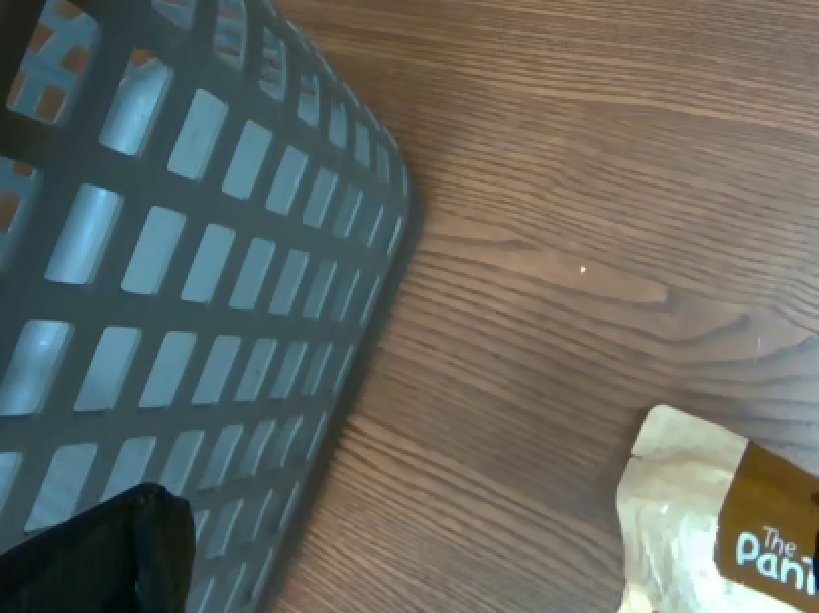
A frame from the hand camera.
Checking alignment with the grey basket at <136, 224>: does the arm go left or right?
It's left for the grey basket at <136, 224>.

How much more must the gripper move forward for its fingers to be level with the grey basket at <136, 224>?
That'd be 3.8 inches.

